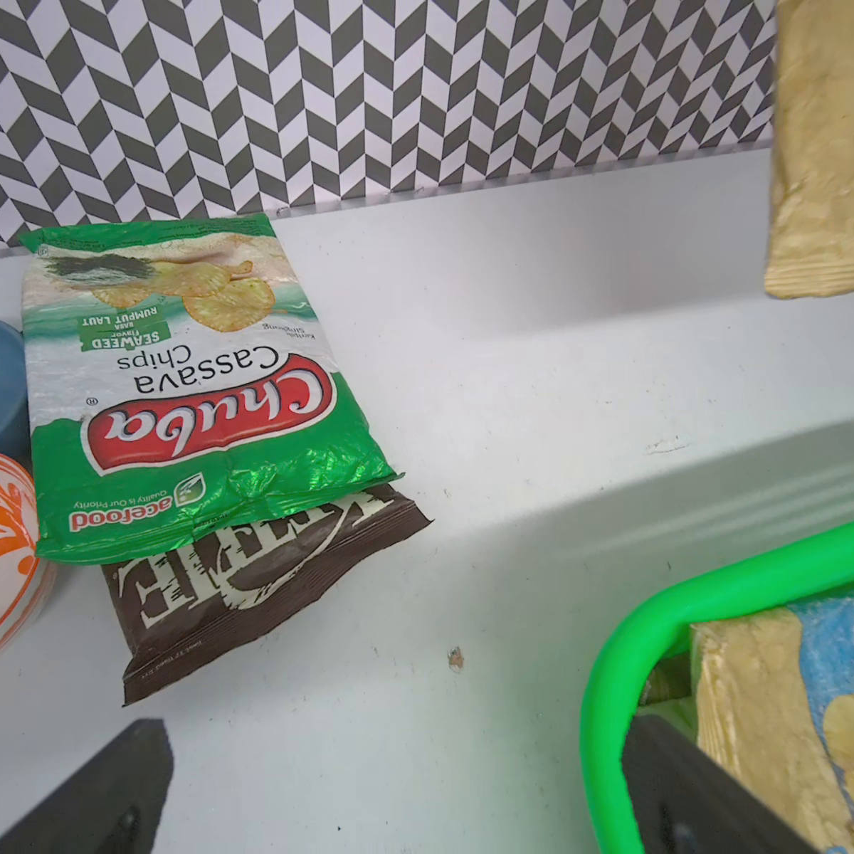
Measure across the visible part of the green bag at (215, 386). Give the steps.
Actual size ≈ 19.3 cm
Edge pixels: (29, 398), (342, 378)
Size in the image = √((342 − 29)² + (398 − 378)²) = 314 px
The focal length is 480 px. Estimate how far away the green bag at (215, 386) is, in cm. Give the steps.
Depth = focal length × actual size ÷ size in the image = 480 × 19.3 ÷ 314 = 29.5 cm
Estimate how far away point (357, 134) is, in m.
0.42
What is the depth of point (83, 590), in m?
0.29
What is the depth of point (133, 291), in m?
0.36
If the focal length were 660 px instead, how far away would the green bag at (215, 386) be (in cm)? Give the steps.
Depth = focal length × actual size ÷ size in the image = 660 × 19.3 ÷ 314 = 40.6 cm
